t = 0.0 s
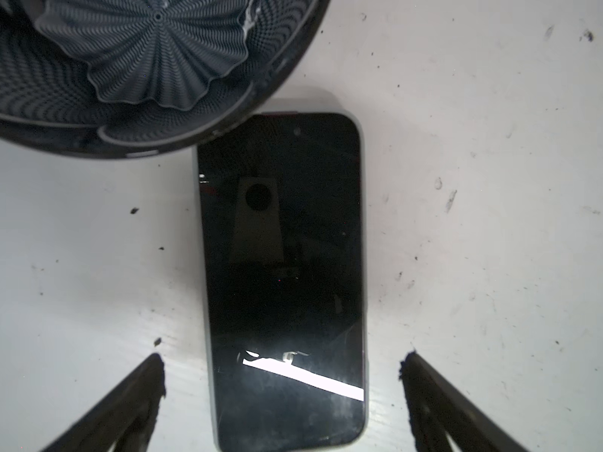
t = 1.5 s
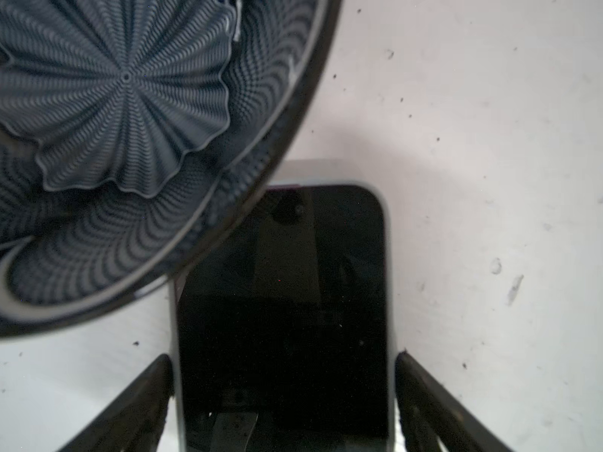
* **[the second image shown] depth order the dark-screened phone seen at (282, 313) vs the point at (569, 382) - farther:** point at (569, 382)
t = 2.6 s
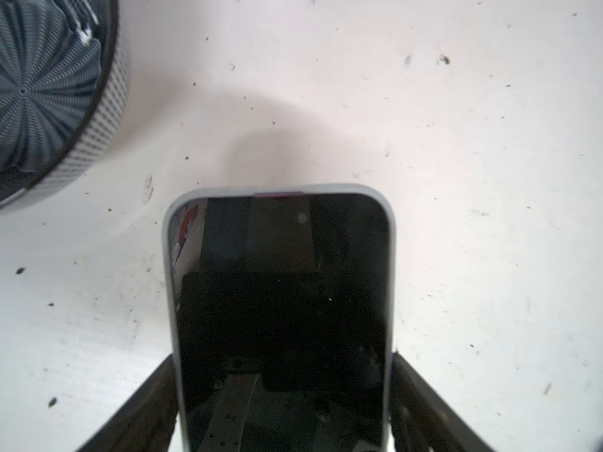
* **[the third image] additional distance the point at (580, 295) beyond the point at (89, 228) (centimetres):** 6.1
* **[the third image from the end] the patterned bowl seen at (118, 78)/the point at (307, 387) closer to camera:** patterned bowl seen at (118, 78)
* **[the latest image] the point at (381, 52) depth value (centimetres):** 14.5
